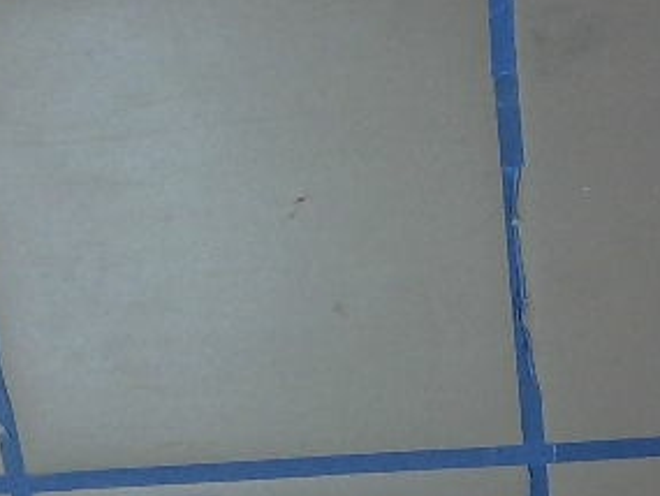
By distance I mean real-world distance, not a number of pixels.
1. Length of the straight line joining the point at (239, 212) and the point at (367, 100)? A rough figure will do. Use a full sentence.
A straight line from the point at (239, 212) to the point at (367, 100) would be 76 millimeters long.
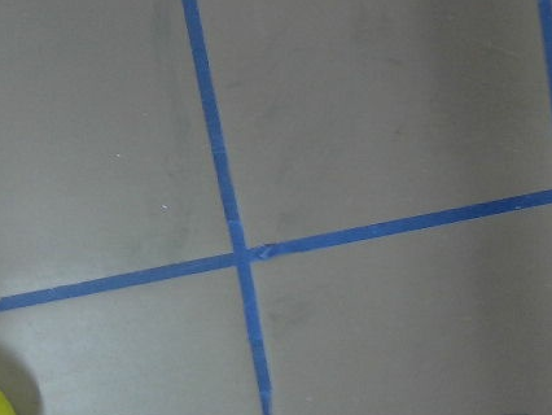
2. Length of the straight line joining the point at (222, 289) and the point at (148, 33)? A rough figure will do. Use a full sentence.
A straight line from the point at (222, 289) to the point at (148, 33) would be 186 millimeters long.
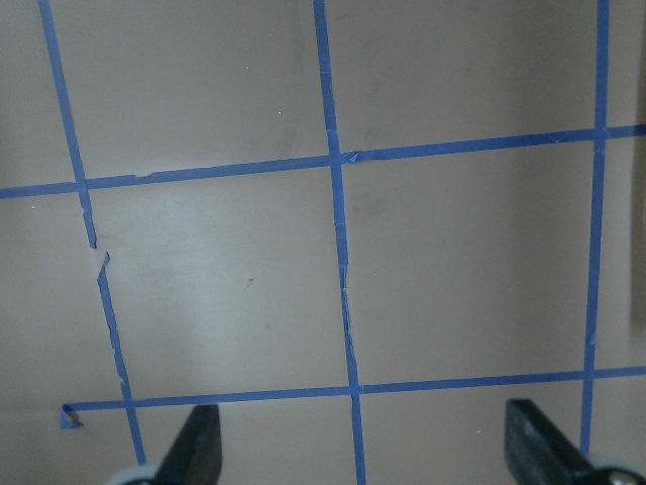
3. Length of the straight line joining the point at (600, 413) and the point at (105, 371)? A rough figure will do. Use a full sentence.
A straight line from the point at (600, 413) to the point at (105, 371) would be 526 millimeters long.
